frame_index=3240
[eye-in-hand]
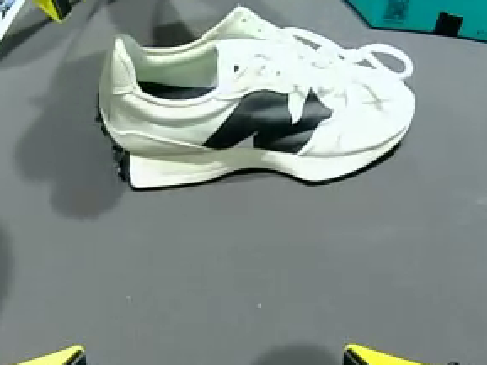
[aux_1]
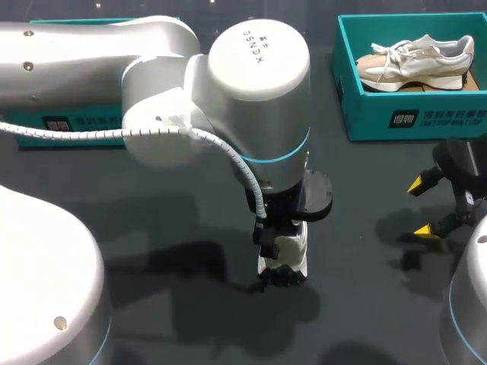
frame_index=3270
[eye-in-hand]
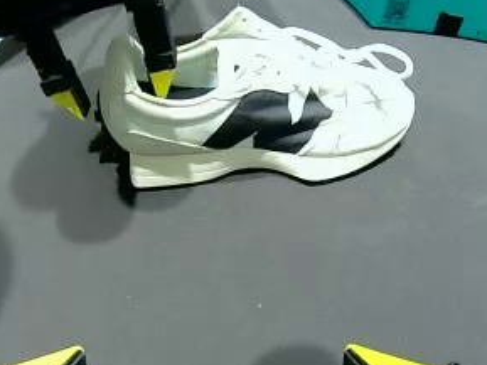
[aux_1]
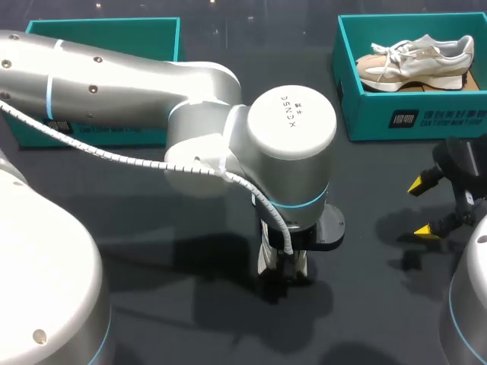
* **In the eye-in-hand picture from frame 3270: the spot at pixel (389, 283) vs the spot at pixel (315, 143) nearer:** spot at pixel (389, 283)
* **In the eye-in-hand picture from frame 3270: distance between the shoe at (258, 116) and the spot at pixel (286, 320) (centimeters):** 15.3
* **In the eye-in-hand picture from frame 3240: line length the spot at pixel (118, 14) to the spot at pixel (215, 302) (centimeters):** 48.9
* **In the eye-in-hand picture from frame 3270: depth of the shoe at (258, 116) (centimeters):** 27.1
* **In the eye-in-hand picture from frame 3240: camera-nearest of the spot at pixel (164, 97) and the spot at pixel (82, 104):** spot at pixel (164, 97)
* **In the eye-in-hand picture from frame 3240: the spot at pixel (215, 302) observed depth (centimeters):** 25.0
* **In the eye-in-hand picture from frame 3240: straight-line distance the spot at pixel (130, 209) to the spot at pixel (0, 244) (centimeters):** 13.3
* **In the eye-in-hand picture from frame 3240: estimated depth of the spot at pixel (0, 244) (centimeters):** 27.2
